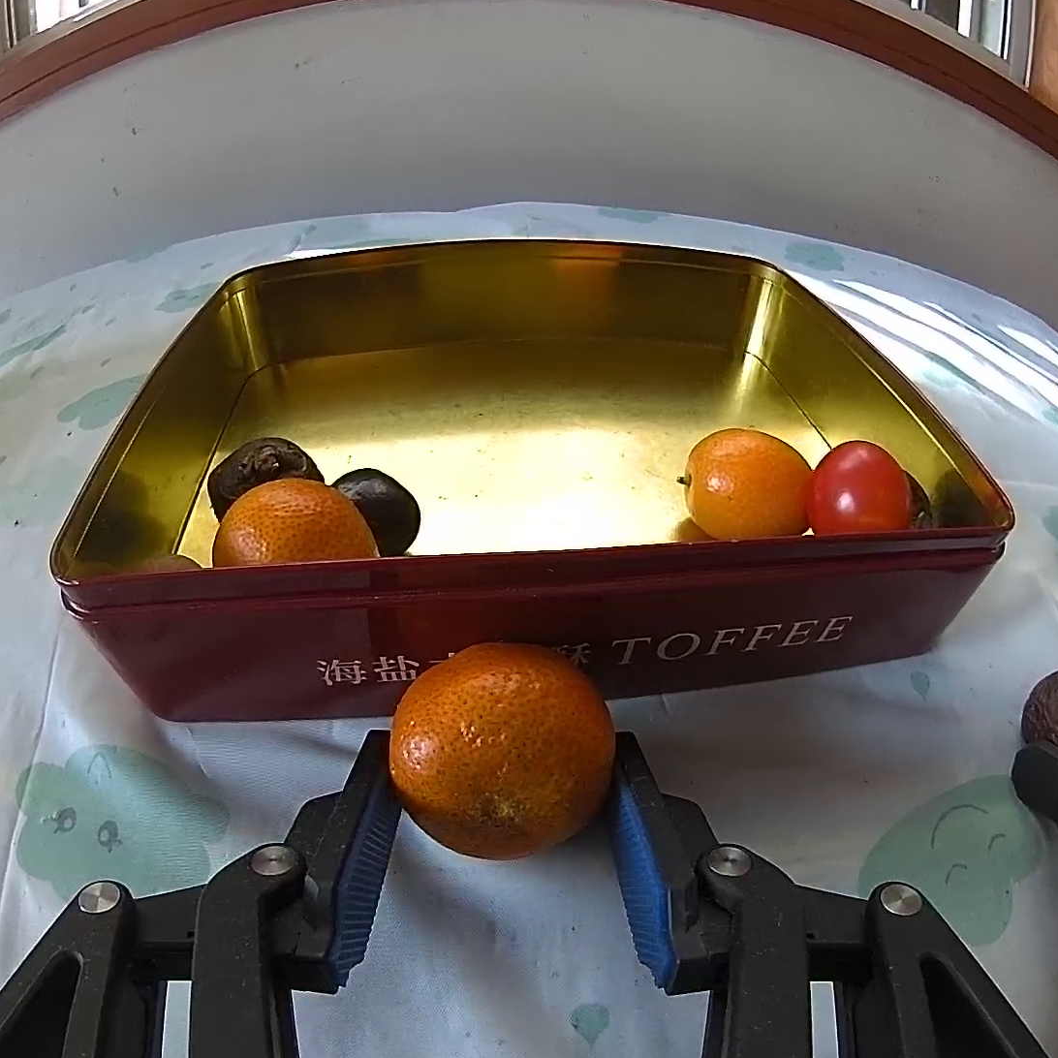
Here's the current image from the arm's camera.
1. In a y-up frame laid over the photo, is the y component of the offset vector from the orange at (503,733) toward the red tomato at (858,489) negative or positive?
Positive.
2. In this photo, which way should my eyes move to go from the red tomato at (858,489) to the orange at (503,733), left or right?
Left.
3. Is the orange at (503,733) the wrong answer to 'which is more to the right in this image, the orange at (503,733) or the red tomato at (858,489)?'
Yes.
